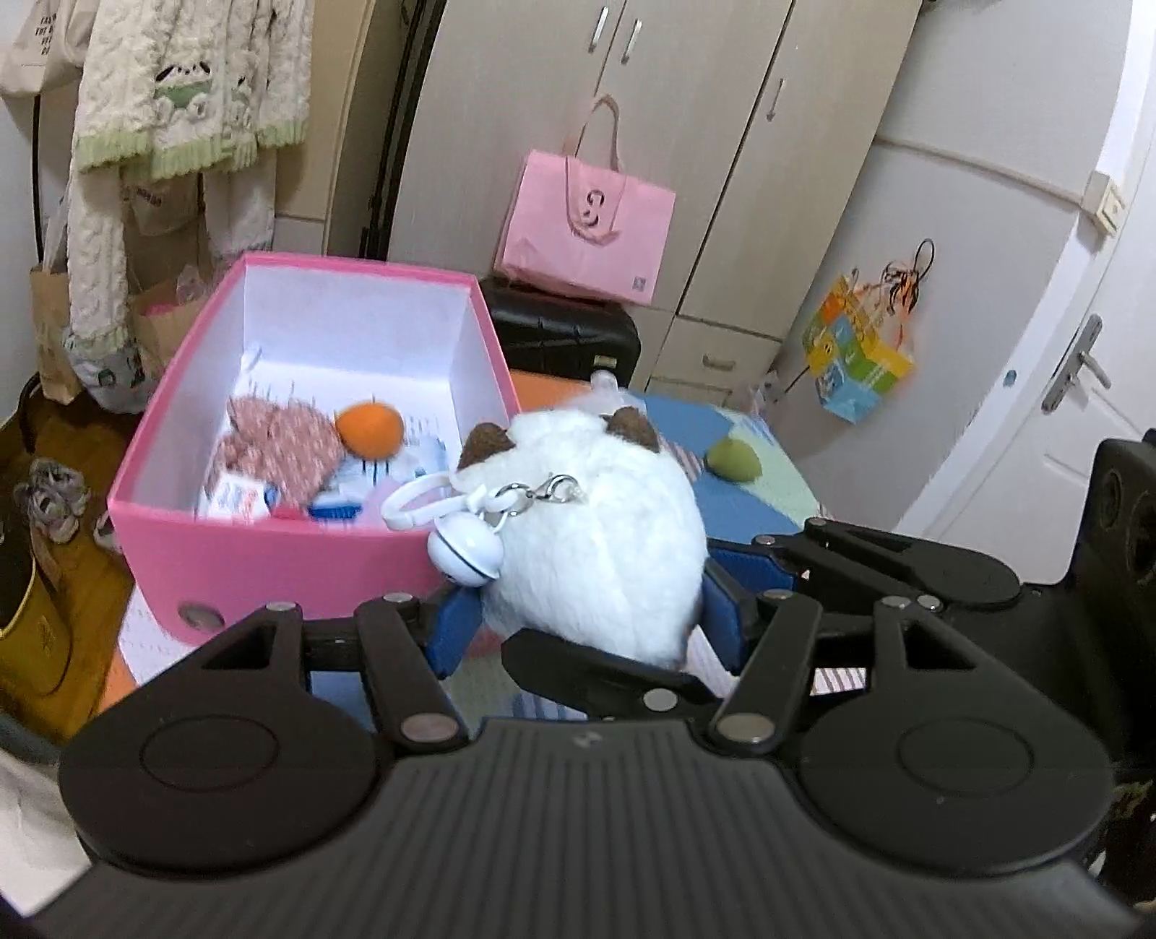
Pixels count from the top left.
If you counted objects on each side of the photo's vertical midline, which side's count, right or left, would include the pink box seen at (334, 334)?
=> left
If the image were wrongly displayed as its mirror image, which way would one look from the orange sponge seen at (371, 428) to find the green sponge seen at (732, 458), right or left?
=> left
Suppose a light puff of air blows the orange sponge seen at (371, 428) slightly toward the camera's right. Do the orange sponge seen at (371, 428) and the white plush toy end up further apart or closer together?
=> closer together
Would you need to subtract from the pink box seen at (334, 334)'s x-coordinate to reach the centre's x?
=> no
